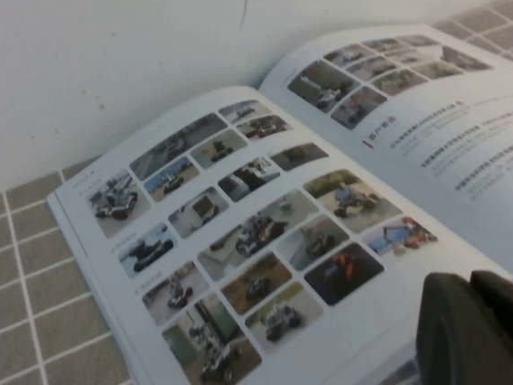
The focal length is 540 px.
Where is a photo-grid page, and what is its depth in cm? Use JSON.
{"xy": [242, 249], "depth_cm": 35.8}
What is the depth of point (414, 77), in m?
0.471
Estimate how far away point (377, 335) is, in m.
0.298
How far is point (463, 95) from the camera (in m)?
0.451
